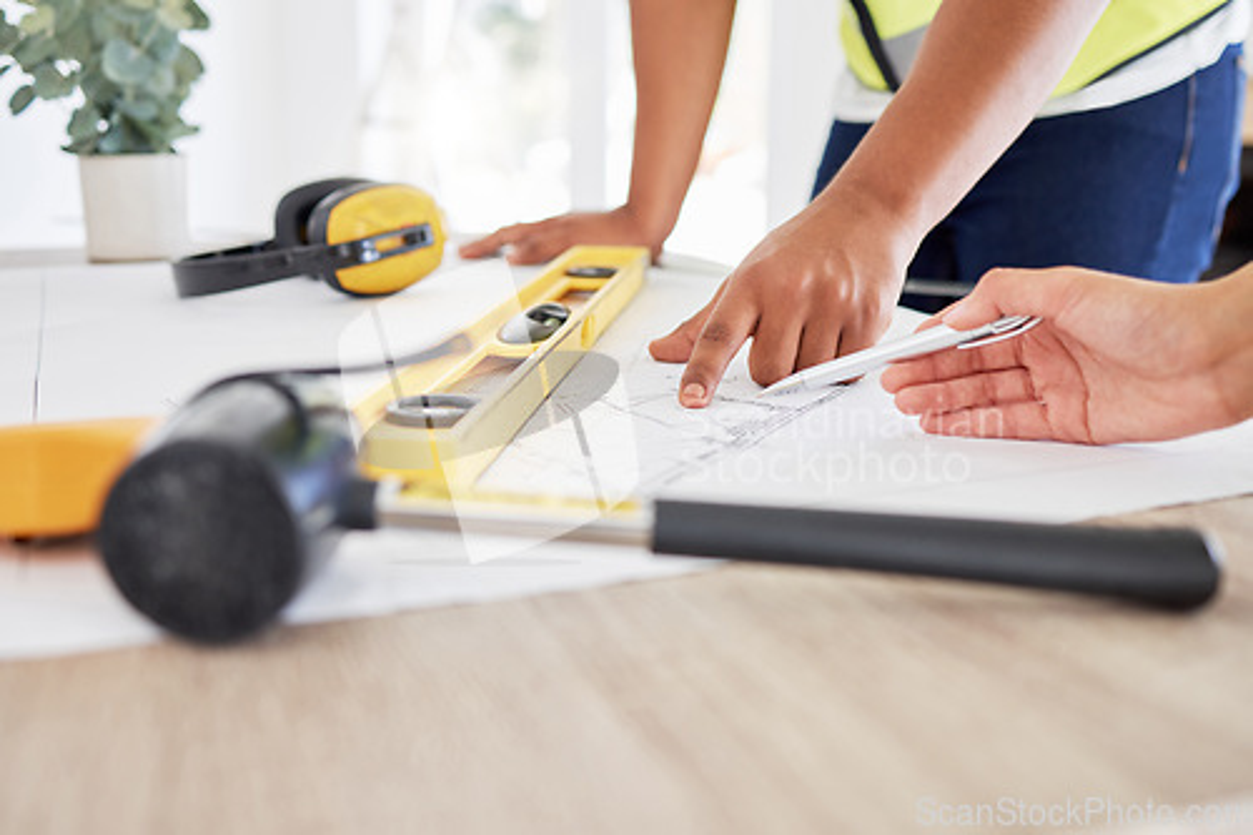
1. For a two-finger grasp, how wide is the pen at x=900, y=352? In centimetres, please.
1.0 cm
2. need distance the blue denim jeans at x=1096, y=186 to the pen at x=900, y=352
In centimetres, please.
49.3 cm
3. Actual length of the pen at x=900, y=352, please. In centimetres, please.
14.7 cm
4. Which would the camera see as farther away: the pen at x=900, y=352 or the blue denim jeans at x=1096, y=186?
the blue denim jeans
